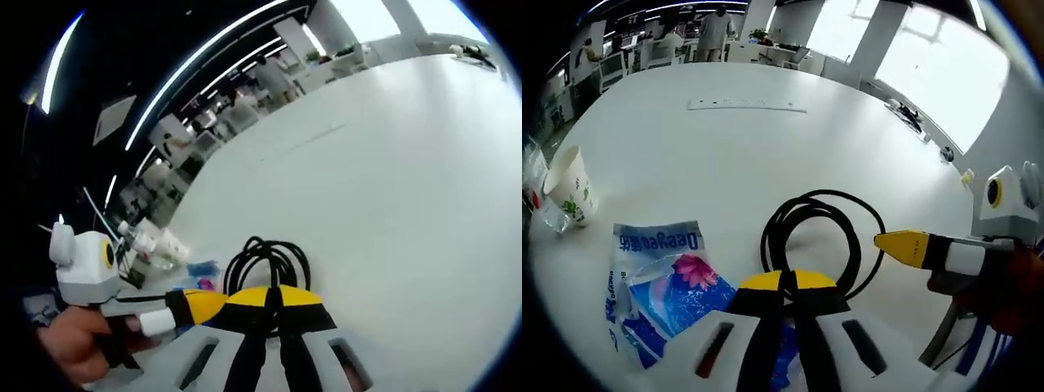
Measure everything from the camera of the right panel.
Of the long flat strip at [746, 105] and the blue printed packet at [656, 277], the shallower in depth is the blue printed packet.
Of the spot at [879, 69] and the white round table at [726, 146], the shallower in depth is the white round table at [726, 146].
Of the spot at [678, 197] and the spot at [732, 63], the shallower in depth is the spot at [678, 197].
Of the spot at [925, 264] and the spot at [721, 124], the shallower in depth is the spot at [925, 264].
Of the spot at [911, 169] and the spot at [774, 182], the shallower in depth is the spot at [774, 182].
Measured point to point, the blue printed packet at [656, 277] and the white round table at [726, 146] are 0.20m apart.
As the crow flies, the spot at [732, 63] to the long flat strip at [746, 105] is 0.57m.
